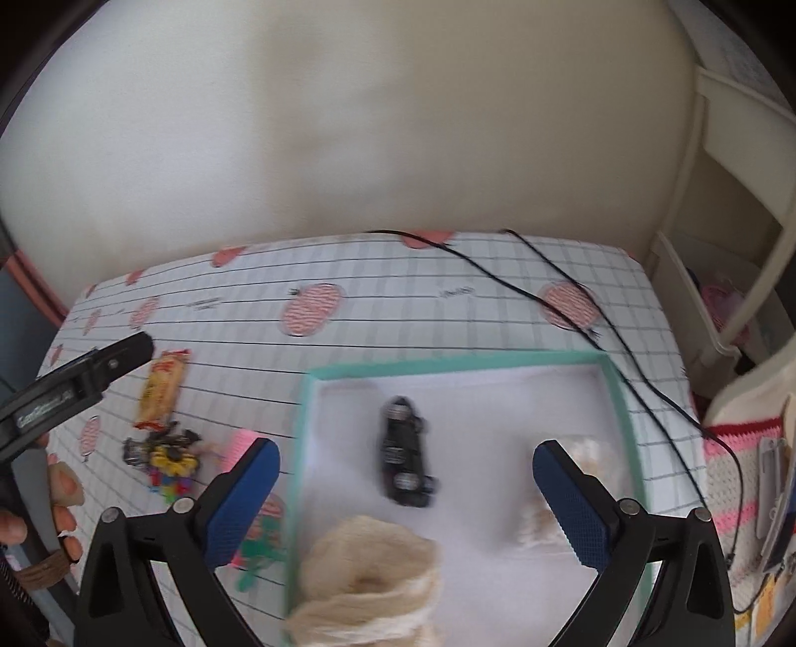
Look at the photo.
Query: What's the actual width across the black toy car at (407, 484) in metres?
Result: It's about 0.026 m across.
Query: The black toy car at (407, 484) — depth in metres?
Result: Around 0.160 m.
